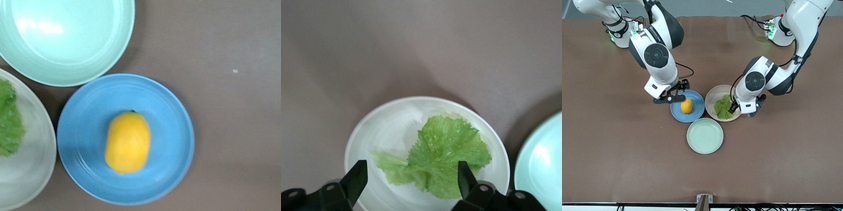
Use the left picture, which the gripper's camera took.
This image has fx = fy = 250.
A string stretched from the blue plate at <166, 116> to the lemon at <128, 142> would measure 7.6 cm.
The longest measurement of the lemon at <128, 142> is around 8.4 cm.
